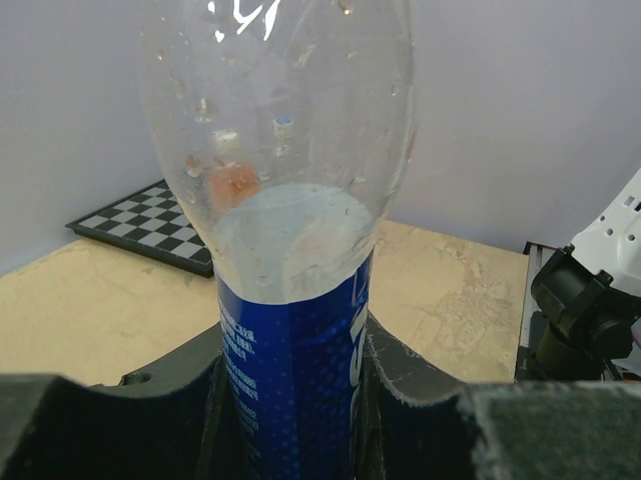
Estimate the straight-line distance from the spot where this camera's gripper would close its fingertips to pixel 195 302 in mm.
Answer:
429

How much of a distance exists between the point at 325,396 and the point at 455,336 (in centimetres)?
45.5

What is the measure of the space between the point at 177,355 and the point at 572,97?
645 mm

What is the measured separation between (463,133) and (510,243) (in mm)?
216

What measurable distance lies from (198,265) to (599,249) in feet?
1.62

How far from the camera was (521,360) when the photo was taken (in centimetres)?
45.9

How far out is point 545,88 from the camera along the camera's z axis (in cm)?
56.0

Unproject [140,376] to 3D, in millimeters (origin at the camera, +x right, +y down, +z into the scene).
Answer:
(-37, 26, 76)

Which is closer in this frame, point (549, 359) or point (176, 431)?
point (176, 431)

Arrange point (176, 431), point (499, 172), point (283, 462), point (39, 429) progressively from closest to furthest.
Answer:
point (39, 429) → point (176, 431) → point (283, 462) → point (499, 172)

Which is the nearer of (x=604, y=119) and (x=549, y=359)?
(x=549, y=359)

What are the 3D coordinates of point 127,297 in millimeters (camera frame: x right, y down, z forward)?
(-278, 76, 542)

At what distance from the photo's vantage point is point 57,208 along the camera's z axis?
0.66 m

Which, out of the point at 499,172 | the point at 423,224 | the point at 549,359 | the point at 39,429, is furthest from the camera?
the point at 423,224

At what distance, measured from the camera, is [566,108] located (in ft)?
1.84

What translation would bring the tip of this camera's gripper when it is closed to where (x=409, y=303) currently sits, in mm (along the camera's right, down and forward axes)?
(123, 60, 397)

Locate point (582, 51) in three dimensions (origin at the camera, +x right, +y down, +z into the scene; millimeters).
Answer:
(345, -259, 521)

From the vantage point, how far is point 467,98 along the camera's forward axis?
24.05 inches

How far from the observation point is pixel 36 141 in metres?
0.61

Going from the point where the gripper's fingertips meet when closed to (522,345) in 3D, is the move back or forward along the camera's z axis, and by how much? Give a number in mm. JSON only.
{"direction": "forward", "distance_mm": 332}

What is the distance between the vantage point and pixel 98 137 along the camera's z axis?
70.0cm

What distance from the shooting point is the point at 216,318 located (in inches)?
20.13

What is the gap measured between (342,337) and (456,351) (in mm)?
440

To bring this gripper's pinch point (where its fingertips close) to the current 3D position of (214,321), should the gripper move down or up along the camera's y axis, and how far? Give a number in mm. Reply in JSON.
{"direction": "down", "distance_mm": 78}

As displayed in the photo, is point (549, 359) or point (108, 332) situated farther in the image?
point (108, 332)

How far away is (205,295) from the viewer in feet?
1.80

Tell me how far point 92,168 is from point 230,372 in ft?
2.49
